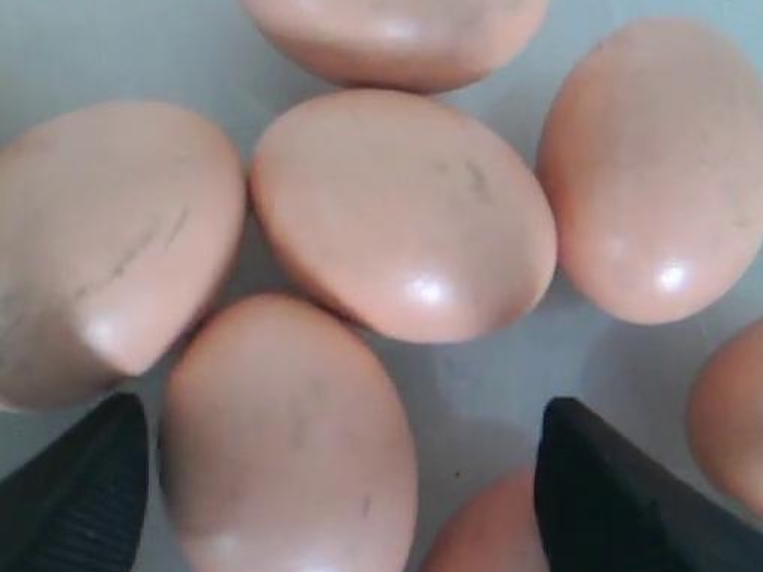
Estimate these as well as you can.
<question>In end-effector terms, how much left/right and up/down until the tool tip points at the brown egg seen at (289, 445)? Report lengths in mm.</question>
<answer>10 millimeters to the left, then 8 millimeters up</answer>
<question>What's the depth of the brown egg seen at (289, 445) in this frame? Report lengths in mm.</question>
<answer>108 millimeters</answer>
